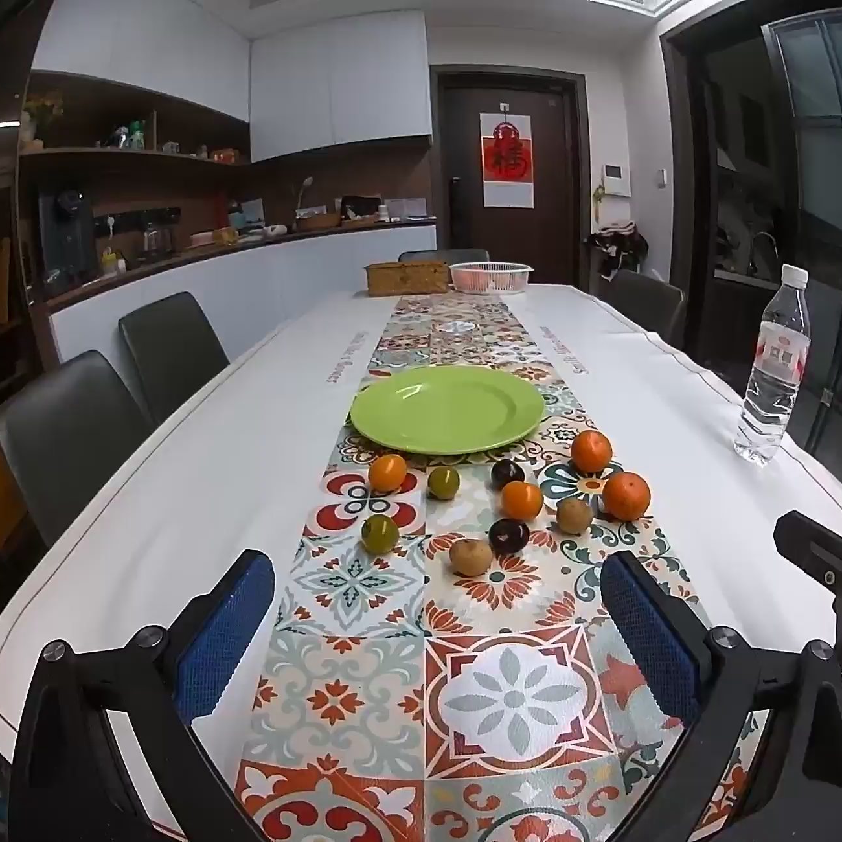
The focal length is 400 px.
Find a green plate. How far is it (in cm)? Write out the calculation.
Location: (446, 407)
Edge pixels: (350, 410), (546, 410)
Size in pixels = 546 - 350 = 196 px
Physical size ~ 21.7 cm
Depth = focal length * physical size / size in pixels = 400 * 21.7 / 196 = 44.3 cm
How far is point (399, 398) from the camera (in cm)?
48.7
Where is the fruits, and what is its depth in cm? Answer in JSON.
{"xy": [507, 502], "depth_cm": 29.9}
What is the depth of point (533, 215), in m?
2.235
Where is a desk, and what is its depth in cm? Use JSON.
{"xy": [197, 455], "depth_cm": 41.3}
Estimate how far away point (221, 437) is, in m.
0.447
